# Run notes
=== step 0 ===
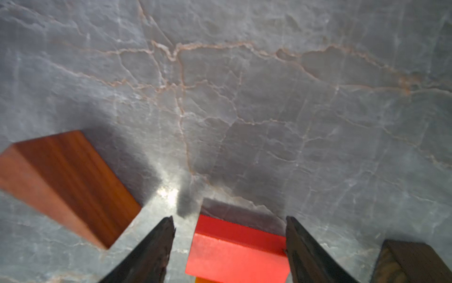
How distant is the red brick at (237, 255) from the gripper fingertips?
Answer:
The fingertips are 0.014 m from the red brick at (237, 255).
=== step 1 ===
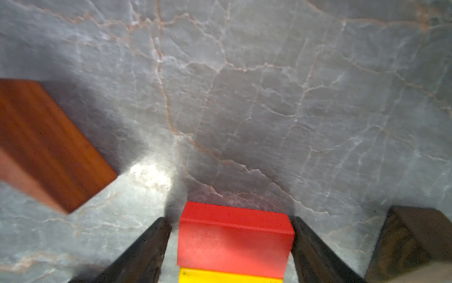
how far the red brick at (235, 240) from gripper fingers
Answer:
0.015 m in a straight line.
